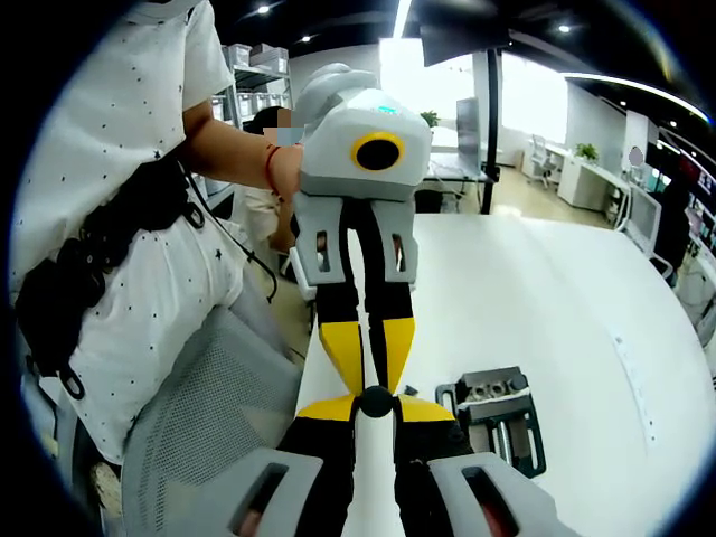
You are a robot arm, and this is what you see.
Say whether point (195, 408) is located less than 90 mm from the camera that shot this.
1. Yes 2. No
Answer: 2
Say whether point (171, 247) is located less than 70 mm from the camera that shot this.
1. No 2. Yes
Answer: 1
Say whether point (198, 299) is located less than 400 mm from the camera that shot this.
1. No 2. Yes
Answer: 2
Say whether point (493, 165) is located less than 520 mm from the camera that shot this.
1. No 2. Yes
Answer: 1
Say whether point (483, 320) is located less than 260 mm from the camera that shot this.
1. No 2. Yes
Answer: 1
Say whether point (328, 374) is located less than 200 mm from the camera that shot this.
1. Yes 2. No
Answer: 2
